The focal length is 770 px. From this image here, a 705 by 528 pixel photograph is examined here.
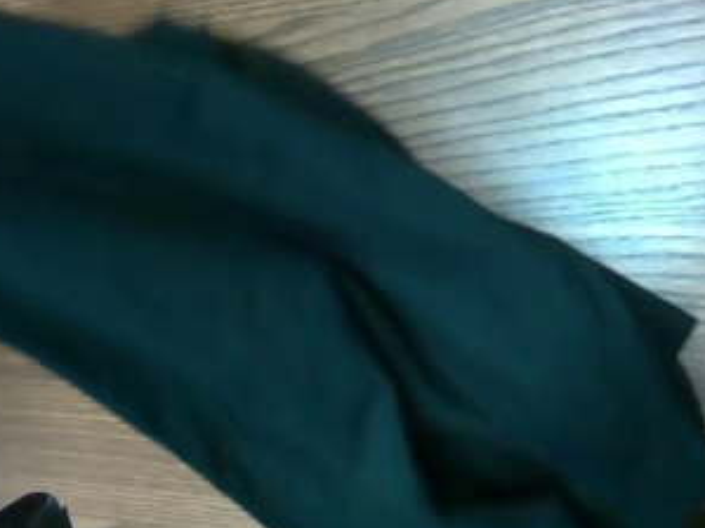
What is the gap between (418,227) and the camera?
14.48 inches

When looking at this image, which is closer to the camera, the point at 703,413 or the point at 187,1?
the point at 703,413

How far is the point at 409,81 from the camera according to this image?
1.301ft

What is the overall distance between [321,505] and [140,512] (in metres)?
0.125

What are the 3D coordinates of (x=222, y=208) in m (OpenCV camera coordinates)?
(-0.063, -0.027, 0.377)

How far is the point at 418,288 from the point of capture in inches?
14.53

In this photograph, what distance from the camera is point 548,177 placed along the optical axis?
0.372 m

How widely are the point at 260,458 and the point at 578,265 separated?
0.189 metres

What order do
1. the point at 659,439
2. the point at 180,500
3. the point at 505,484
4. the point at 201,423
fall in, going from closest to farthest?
the point at 659,439 < the point at 505,484 < the point at 201,423 < the point at 180,500

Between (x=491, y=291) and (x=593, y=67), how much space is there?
0.119 metres

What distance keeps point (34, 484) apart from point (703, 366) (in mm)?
390

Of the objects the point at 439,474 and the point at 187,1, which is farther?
the point at 187,1

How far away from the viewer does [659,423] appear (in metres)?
0.342

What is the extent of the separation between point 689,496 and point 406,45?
0.257m

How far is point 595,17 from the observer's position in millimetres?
365

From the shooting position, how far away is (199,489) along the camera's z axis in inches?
17.15

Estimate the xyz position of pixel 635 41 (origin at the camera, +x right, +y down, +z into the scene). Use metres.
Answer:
(0.135, -0.106, 0.359)

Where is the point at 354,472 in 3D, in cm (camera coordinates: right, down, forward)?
(0.2, 10.4, 38.3)

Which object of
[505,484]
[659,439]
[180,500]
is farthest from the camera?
[180,500]

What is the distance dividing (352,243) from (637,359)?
0.144 m

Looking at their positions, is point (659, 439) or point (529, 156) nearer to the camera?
point (659, 439)

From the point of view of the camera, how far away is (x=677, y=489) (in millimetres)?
340

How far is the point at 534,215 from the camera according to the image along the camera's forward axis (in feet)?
1.230
